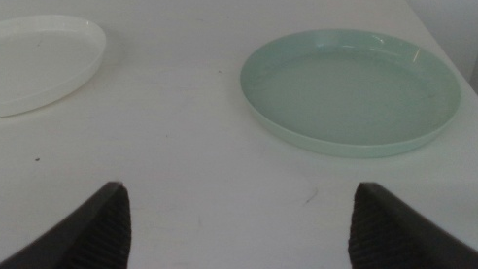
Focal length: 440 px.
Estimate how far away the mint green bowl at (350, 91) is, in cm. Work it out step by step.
Real size ≈ 18.4 cm
Opposite edges: (241, 87), (459, 99)
Size in the image = √((459 - 241)² + (99 - 87)²) = 218 px
Depth = focal length · real size / size in the image = 440 · 18.4 / 218 = 37.1 cm
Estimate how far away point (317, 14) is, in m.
0.540
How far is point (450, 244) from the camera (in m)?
0.084
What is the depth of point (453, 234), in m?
0.276
